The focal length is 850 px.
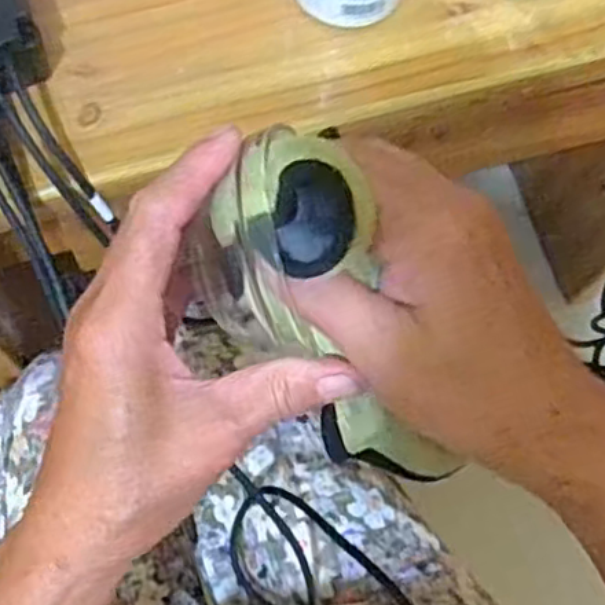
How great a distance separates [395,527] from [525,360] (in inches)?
11.81

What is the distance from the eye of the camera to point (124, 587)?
0.521 metres

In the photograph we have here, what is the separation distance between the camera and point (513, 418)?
0.271 meters

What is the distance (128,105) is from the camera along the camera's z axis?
1.441 ft

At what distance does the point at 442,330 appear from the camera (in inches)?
10.45

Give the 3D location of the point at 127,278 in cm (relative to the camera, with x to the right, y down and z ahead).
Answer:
(-5.7, -0.8, 27.0)

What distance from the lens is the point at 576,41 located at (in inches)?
18.25

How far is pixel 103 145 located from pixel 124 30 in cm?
7.2

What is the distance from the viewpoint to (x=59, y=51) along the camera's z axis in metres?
0.445

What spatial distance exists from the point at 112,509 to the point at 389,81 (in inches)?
10.96

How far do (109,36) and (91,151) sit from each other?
0.072m

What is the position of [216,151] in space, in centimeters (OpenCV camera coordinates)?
(-3.0, -5.1, 28.6)

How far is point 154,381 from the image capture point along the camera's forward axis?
0.904 ft

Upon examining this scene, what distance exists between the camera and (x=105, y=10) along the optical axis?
0.459 m

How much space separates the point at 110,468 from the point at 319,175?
11.8cm

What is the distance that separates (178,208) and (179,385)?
6.0cm

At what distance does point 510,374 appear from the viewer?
0.269 meters

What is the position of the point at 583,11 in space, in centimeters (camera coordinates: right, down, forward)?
(14.5, -15.2, 47.0)
